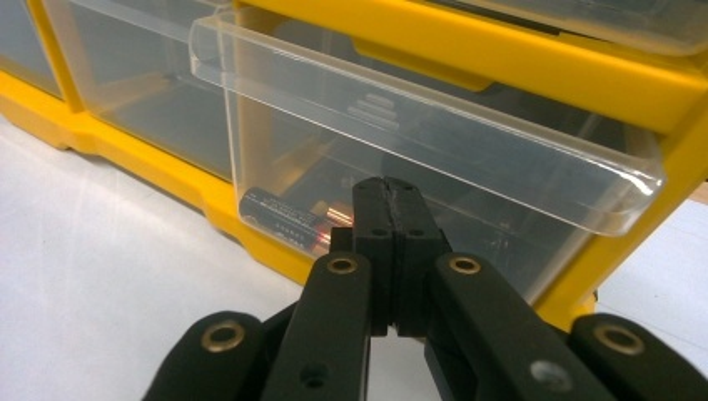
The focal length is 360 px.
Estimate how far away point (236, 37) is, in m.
0.097
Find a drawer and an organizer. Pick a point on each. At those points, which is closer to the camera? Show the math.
Drawer: pixel (121, 37), depth ≈ 14.9 cm
Organizer: pixel (536, 174), depth ≈ 7.9 cm
Depths: 7.9 < 14.9
Closer: organizer
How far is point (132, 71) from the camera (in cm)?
15.7
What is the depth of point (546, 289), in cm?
9.0
